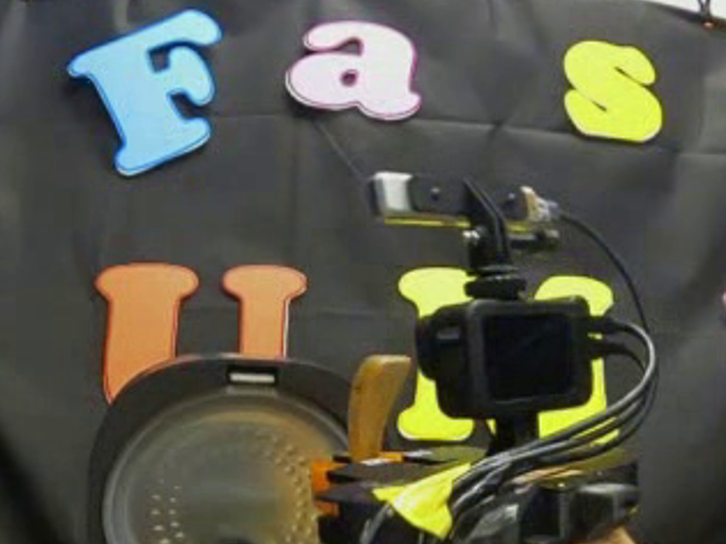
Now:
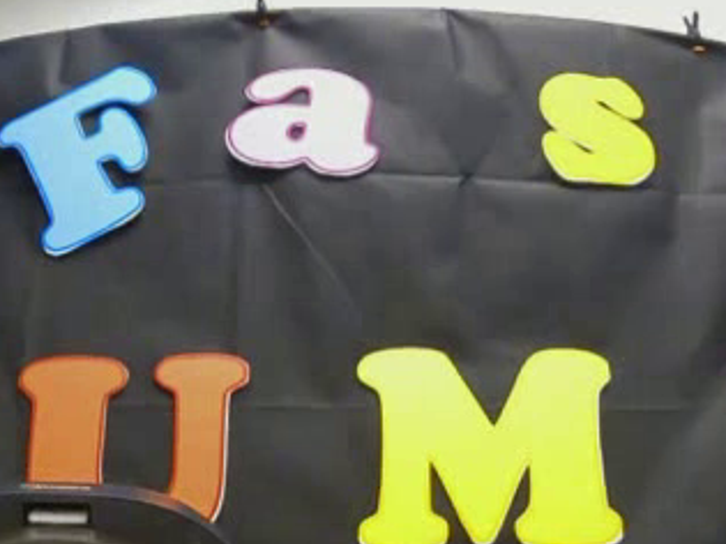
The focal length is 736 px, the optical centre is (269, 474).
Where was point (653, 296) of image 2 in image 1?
[652, 237]
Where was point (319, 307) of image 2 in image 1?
[365, 231]
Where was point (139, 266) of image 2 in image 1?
[205, 187]
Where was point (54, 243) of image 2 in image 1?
[126, 164]
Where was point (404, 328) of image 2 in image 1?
[438, 252]
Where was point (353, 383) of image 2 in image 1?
[395, 296]
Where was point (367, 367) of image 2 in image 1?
[407, 283]
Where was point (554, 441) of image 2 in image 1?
hidden
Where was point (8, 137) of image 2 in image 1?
[79, 67]
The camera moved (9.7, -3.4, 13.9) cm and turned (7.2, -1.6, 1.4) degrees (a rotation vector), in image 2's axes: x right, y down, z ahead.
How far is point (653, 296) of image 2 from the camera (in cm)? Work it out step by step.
In image 1: (652, 237)
Lens distortion: too large to triangulate
Depth ≈ 84.5 cm
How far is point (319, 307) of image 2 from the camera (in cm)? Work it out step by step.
In image 1: (365, 231)
Lens distortion: too large to triangulate
Depth ≈ 90.5 cm
